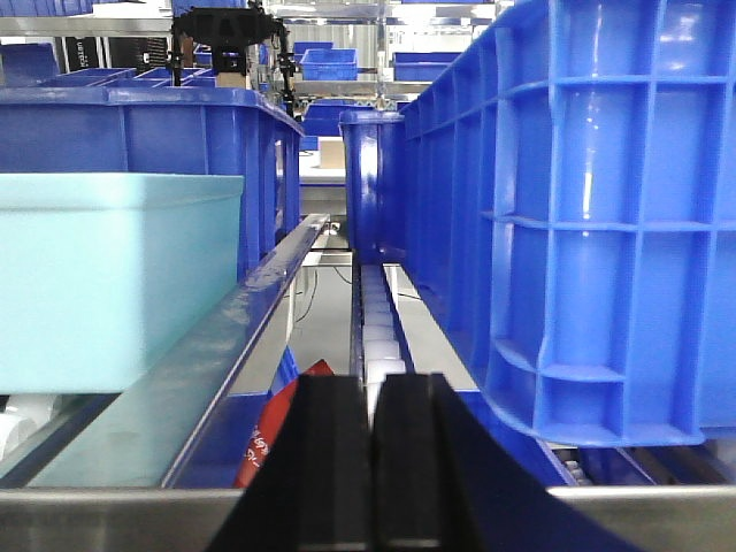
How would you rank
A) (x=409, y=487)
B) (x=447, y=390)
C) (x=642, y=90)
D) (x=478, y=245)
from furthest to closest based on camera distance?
1. (x=478, y=245)
2. (x=642, y=90)
3. (x=447, y=390)
4. (x=409, y=487)

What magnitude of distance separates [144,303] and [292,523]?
23.3cm

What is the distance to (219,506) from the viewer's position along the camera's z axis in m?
0.183

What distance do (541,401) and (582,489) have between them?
0.061 meters

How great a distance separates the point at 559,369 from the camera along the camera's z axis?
218mm

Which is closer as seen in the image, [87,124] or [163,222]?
[163,222]

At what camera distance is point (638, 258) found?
0.676 feet

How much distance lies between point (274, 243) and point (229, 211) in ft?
0.706

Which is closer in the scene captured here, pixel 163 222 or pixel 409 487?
pixel 409 487

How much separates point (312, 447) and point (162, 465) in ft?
0.483

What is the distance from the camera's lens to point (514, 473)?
8.4 cm

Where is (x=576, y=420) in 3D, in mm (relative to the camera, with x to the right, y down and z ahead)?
(83, 65, 226)

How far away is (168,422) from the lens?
0.764ft

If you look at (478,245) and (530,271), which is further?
(478,245)

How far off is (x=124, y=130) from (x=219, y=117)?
80mm

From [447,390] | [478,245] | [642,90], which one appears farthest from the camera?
[478,245]

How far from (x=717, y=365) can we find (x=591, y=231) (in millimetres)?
75

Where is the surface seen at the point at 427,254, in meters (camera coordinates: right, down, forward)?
(0.050, -0.002, 0.479)

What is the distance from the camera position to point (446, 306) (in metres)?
0.386

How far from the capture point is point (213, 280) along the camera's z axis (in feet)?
1.291

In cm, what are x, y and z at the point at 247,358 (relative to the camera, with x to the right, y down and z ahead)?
(-6.8, 5.7, 32.2)

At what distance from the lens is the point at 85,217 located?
0.813 feet

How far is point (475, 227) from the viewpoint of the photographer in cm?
29.7
